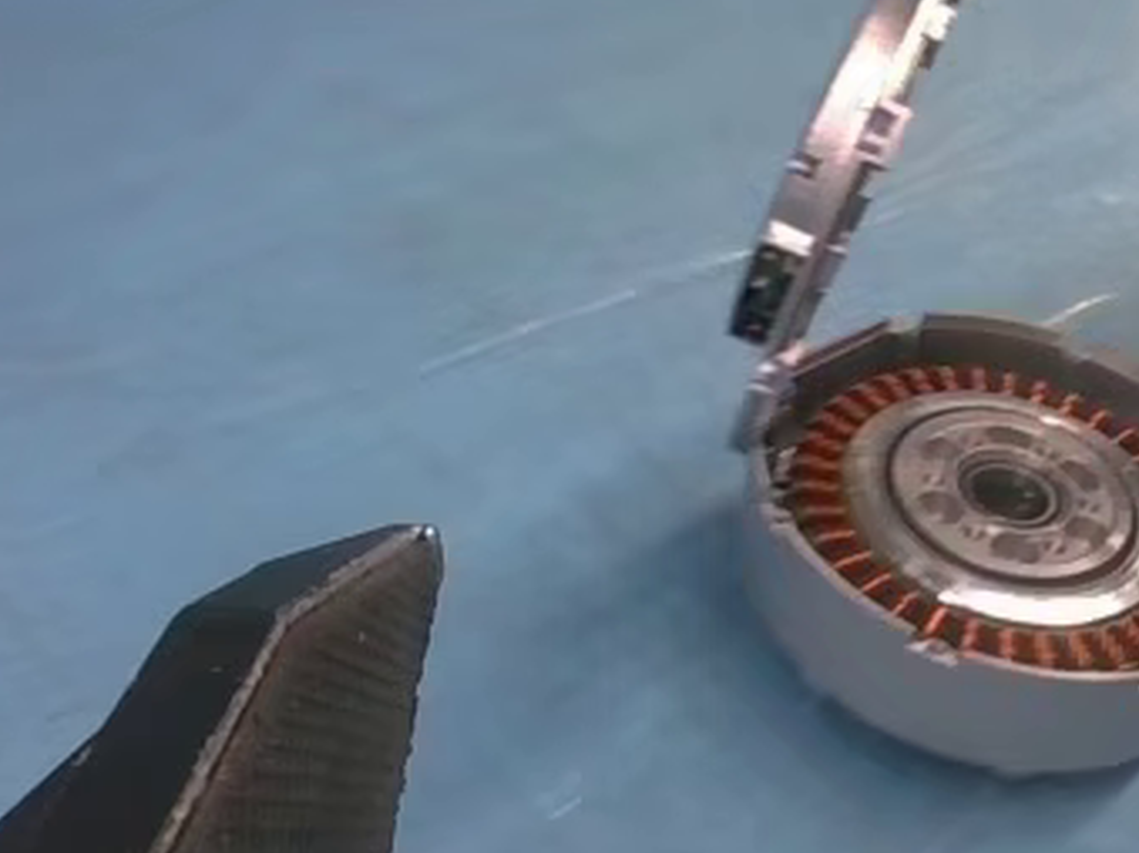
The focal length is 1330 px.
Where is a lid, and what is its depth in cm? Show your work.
Pixel: (851, 142)
Endpoints: (803, 131), (881, 169)
Span in pixels = √((881 − 803)² + (169 − 131)²) = 87 px
Real span ≈ 1.2 cm
Depth = focal length × real span / span in pixels = 1330 × 1.2 / 87 = 18.3 cm
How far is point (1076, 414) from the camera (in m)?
0.256
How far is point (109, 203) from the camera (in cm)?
31.8
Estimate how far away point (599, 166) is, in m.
0.361
